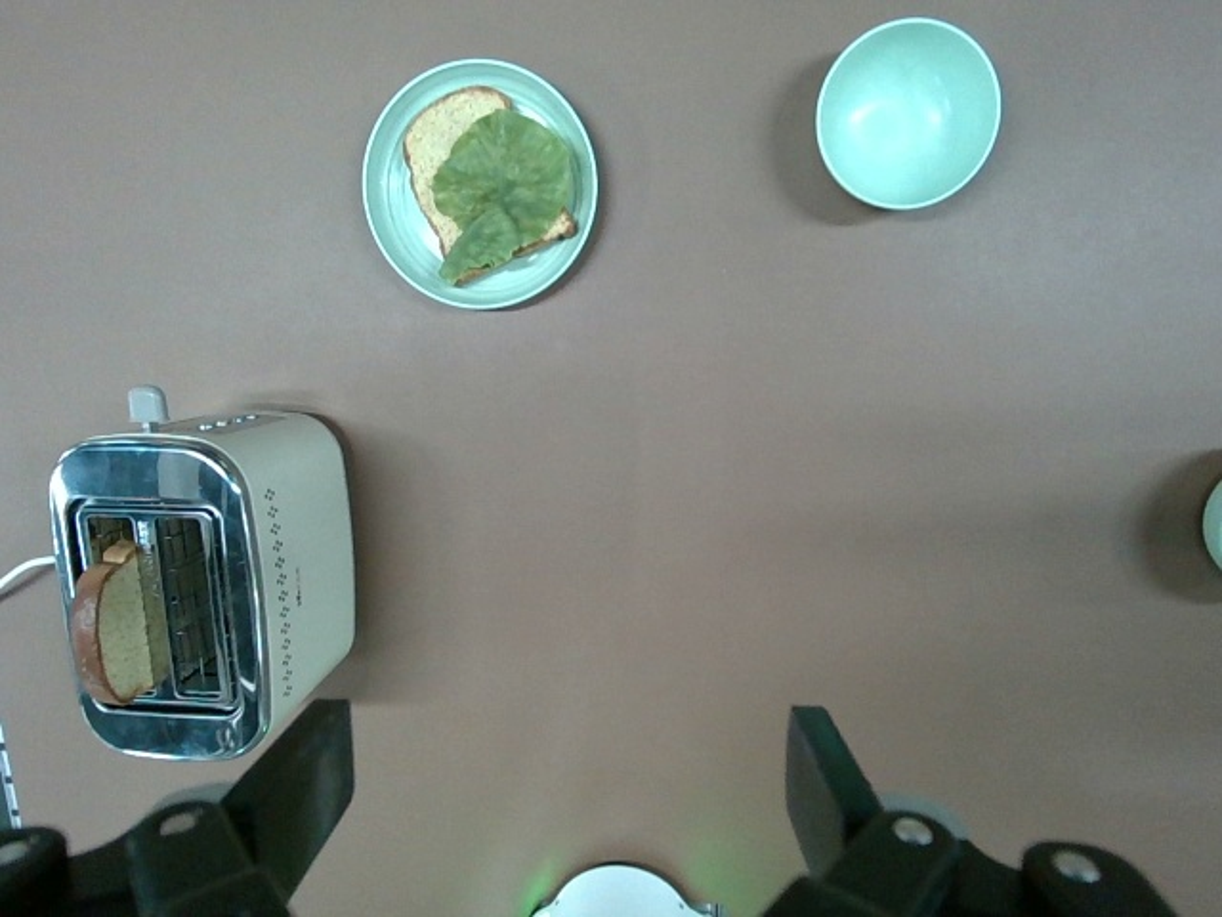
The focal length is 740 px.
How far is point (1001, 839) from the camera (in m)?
0.709
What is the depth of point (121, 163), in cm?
65.7
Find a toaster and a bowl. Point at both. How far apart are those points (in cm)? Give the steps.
Toaster: pixel (231, 501), depth ≈ 51.6 cm
Bowl: pixel (909, 96), depth ≈ 58.1 cm
Offset across the image ≈ 59.3 cm
Depth offset = 58.1 − 51.6 = 6.5 cm
Straight-line distance = √(offset across the image² + depth offset²) = √(59.3² + 6.5²) = 59.7 cm
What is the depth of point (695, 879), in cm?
74.5
